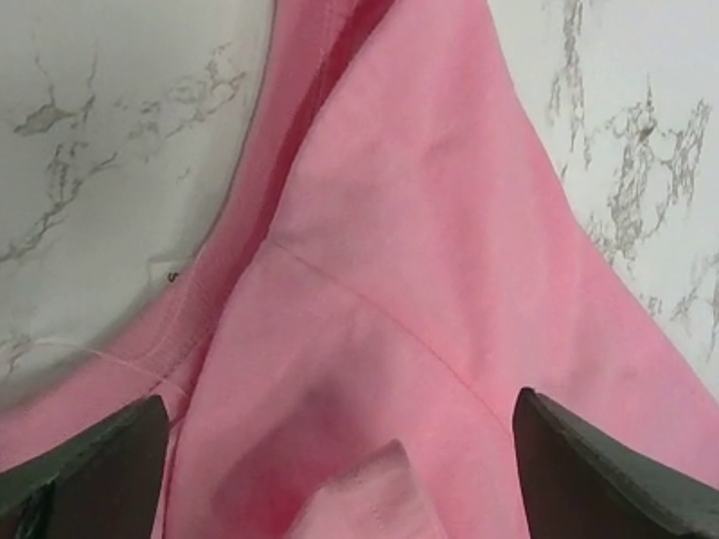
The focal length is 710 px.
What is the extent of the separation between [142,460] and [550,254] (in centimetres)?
17.6

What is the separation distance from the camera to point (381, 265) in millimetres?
203

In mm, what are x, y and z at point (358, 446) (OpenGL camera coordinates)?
(0, -54, -211)

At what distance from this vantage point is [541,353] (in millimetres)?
263

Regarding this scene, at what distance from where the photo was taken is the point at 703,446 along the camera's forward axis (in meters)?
0.36

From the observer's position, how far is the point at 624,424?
314mm

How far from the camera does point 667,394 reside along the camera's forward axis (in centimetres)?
33.7

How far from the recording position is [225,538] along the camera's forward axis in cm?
18.3

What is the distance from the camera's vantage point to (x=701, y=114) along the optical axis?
335mm

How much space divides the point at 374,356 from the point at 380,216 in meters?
0.04

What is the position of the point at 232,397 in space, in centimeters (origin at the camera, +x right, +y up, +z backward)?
(-3.4, -3.4, -18.5)

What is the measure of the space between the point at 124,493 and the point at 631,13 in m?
0.27

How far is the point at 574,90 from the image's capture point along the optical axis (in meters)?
0.28

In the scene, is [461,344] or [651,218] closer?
[461,344]

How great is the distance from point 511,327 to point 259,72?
0.12 meters

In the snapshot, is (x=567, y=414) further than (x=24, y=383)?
No

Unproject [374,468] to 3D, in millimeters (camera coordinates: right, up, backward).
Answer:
(4, -53, -186)

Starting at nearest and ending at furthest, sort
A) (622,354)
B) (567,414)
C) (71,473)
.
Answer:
(71,473), (567,414), (622,354)

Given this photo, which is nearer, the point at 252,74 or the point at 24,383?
the point at 24,383

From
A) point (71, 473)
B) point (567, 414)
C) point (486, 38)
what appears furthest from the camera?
point (486, 38)

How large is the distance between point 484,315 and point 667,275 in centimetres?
14.3

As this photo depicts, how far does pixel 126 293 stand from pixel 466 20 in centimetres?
12.2

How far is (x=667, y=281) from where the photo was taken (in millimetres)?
331
